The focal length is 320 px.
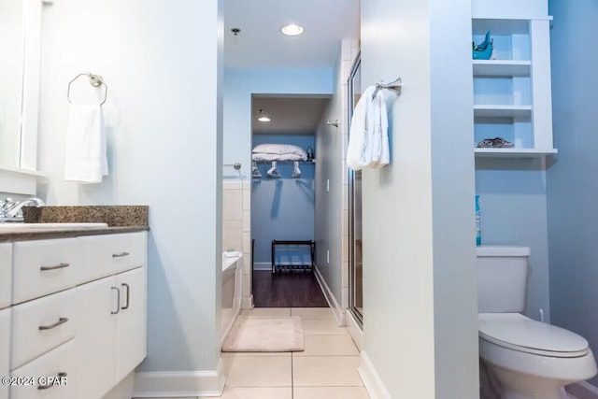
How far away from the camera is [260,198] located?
5.85 m

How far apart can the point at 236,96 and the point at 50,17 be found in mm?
1846

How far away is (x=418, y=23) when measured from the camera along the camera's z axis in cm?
112

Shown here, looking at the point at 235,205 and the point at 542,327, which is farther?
the point at 235,205

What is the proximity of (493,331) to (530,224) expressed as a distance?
759mm

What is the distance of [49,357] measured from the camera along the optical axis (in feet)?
3.14

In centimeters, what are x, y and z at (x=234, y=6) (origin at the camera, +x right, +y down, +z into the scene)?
(-46, -140, 233)

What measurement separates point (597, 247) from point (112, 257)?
7.22 ft

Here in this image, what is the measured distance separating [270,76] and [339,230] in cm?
178

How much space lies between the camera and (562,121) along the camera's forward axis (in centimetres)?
174

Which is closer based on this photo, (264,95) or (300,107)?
(264,95)

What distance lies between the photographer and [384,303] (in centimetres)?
148

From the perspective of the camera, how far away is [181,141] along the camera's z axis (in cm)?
163

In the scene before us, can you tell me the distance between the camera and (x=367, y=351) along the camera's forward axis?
1762 mm

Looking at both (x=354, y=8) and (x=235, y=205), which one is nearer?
(x=354, y=8)

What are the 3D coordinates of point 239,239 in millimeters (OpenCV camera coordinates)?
(-603, 408, 3279)

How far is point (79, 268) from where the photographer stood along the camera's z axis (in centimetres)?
112

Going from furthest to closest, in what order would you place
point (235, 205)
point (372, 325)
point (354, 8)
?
point (235, 205), point (354, 8), point (372, 325)

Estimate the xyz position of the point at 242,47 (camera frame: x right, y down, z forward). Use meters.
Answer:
(-0.51, -1.37, 2.91)

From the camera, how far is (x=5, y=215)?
1.41 meters

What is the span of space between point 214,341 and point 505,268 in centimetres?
152

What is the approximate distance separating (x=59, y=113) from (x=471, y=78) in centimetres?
187

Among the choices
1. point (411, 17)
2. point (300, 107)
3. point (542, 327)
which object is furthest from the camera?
point (300, 107)
